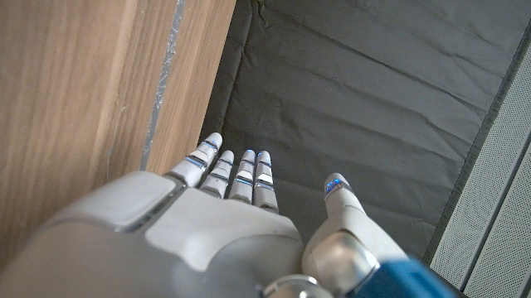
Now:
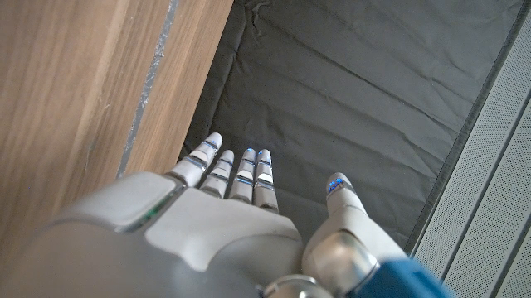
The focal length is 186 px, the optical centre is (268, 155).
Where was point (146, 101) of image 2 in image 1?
[161, 102]
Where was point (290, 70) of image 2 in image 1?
[301, 60]
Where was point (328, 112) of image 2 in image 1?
[344, 100]
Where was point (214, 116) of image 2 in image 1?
[226, 114]
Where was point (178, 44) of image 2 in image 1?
[188, 40]
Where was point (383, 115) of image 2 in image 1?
[403, 99]
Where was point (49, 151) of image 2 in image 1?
[70, 158]
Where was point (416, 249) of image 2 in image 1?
[440, 238]
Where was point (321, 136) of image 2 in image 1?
[337, 126]
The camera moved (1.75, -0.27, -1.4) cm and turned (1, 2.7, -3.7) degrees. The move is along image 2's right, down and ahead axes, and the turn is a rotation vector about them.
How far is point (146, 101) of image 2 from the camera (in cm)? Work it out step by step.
Match in image 1: (161, 102)
Lens distortion: small
Without the rotation = (161, 102) rotated by (-1, -2.7, 3.7) degrees = (153, 97)
Parallax in x = 153 - 146 = 7 px, too small to triangulate
Estimated depth ≈ 25.9 cm
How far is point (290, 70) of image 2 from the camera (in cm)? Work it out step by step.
Match in image 1: (301, 60)
Lens distortion: small, but non-square pixels can throw off triangulation
Estimated depth ≈ 51.8 cm
